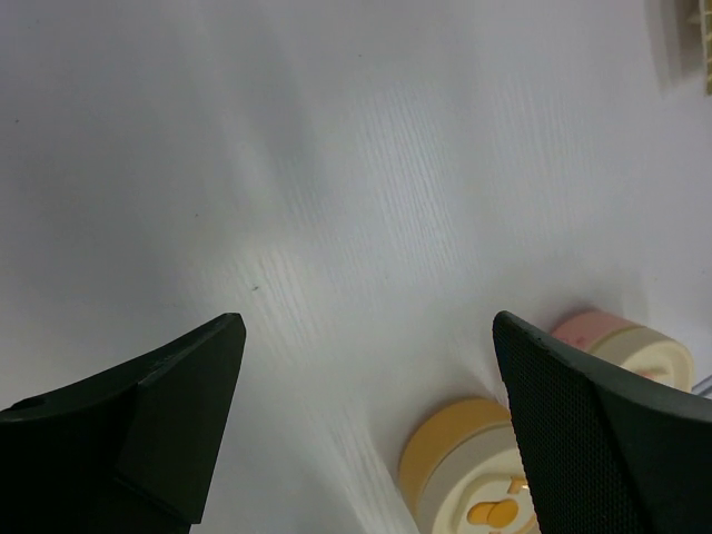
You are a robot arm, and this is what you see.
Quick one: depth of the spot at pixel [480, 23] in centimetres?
27.0
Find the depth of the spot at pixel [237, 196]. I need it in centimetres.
24.8
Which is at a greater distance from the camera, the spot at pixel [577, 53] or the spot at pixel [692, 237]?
spot at pixel [692, 237]
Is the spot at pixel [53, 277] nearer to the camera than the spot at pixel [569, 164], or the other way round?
spot at pixel [53, 277]
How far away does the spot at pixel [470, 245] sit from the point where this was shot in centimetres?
31.3
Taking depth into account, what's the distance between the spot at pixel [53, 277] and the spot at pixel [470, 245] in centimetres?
25.6
